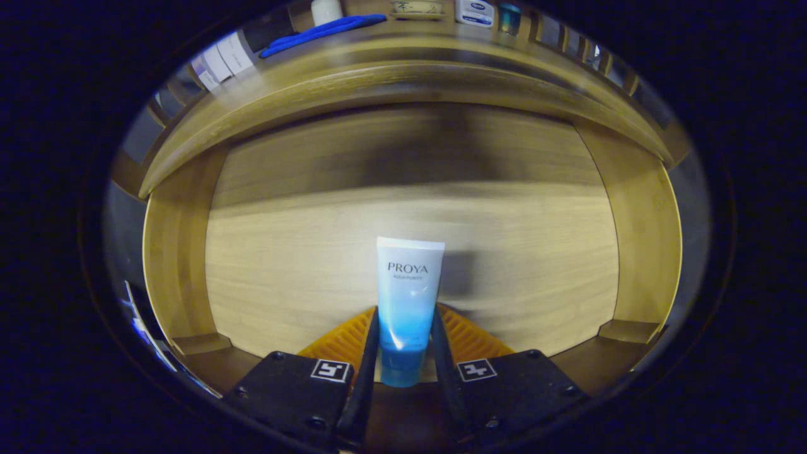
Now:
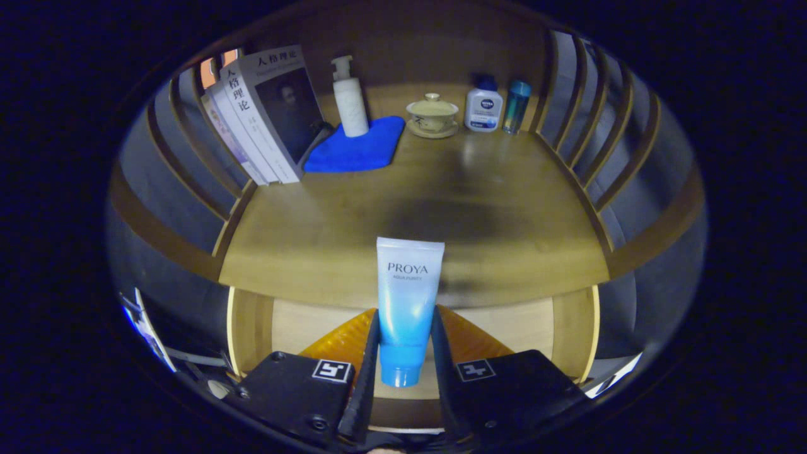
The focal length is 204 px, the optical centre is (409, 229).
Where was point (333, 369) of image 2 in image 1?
on the gripper
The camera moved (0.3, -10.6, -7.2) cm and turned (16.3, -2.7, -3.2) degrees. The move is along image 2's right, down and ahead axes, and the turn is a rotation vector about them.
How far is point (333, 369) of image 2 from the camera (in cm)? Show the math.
Match in image 1: it moves with the camera, so can't triangulate
Estimated depth ~ 5.5 cm
